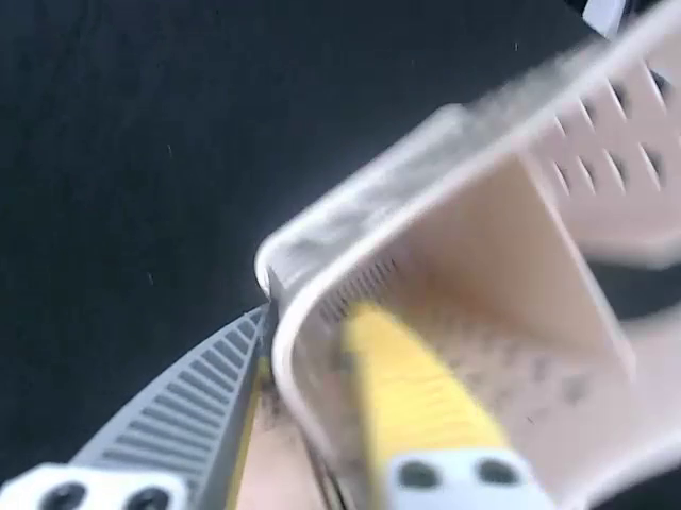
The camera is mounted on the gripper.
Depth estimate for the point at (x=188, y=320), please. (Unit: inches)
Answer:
9.0
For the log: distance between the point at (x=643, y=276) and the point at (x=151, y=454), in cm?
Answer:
31.5
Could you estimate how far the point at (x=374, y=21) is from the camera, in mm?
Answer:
261
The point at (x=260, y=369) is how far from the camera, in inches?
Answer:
4.5
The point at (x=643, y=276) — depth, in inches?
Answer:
11.9
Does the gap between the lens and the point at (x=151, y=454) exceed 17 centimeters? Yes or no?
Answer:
No.
